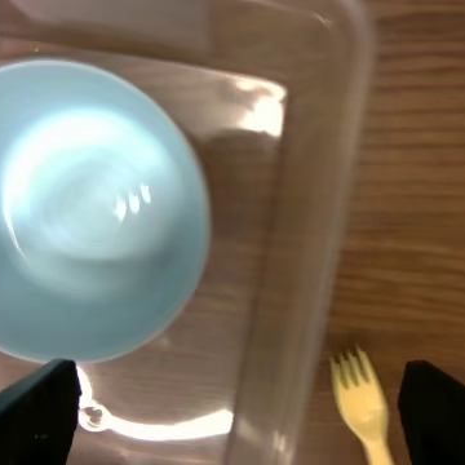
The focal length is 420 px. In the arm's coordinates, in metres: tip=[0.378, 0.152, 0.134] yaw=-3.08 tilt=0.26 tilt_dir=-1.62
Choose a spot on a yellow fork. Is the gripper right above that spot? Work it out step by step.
Yellow fork: pixel (358, 392)
Where the gripper would land: (227, 251)
Offset right in the image ≈ 0.074 m
Offset up in the image ≈ -0.081 m
Image right, in the arm's axes = (cos(yaw), sin(yaw)) = (cos(-3.08), sin(-3.08)) = (-0.998, -0.062)
Image up, in the arm's axes = (-sin(yaw), cos(yaw)) = (0.062, -0.998)
Move = offset right × image right + offset up × image up = 0.074 × (-0.998, -0.062) + (-0.081) × (0.062, -0.998) = (-0.079, 0.076) m
New position = tip + move = (0.378, 0.152) + (-0.079, 0.076) = (0.299, 0.228) m
Length of the move = √((-0.079)² + 0.076²) = 0.110 m
Lined up (within 0.02 m)? 0.110 ≥ 0.02, so no
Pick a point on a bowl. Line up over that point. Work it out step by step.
Bowl: pixel (53, 193)
Where the gripper would land: (227, 251)
Offset right in the image ≈ -0.087 m
Offset up in the image ≈ 0.033 m
Image right, in the arm's axes = (cos(yaw), sin(yaw)) = (cos(-3.08), sin(-3.08)) = (-0.998, -0.062)
Image up, in the arm's axes = (-sin(yaw), cos(yaw)) = (0.062, -0.998)
Move = offset right × image right + offset up × image up = -0.087 × (-0.998, -0.062) + 0.033 × (0.062, -0.998) = (0.089, -0.028) m
New position = tip + move = (0.378, 0.152) + (0.089, -0.028) = (0.467, 0.124) m
Length of the move = √(0.089² + (-0.028)²) = 0.093 m
Already lined up (within 0.02 m)? 0.093 ≥ 0.02, so no
